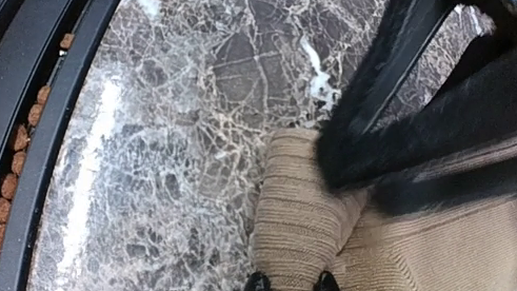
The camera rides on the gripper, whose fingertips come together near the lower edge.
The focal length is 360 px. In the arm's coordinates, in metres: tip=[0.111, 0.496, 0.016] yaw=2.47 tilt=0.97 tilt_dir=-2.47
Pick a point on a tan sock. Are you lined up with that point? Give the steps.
Tan sock: pixel (420, 277)
Where the gripper would land if it went straight down: (291, 288)
Gap right in the image ≈ 0.048 m
Gap up in the image ≈ 0.001 m
Image right, in the arm's axes = (cos(yaw), sin(yaw)) = (cos(2.47), sin(2.47)) = (-0.783, 0.622)
Image up, in the arm's axes = (-sin(yaw), cos(yaw)) = (-0.622, -0.783)
Move = gap right * image right + gap up * image up = 0.048 * (-0.783, 0.622) + 0.001 * (-0.622, -0.783) = (-0.038, 0.029) m
Target = tip + move = (0.111, 0.496) + (-0.038, 0.029) = (0.073, 0.525) m
Length of the move = sqrt((-0.038)^2 + 0.029^2) = 0.048 m
Lined up (within 0.02 m)? 0.048 >= 0.02, so no
